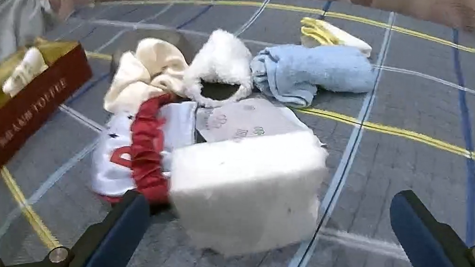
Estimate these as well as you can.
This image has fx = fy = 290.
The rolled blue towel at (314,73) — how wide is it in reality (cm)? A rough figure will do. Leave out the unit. 5
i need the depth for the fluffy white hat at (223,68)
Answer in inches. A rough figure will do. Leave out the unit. 10
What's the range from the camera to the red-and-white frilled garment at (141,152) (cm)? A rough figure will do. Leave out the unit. 17
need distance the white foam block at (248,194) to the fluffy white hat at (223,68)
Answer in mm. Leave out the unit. 160
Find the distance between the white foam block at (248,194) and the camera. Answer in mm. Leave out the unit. 116
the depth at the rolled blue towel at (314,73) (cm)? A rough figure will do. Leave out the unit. 25
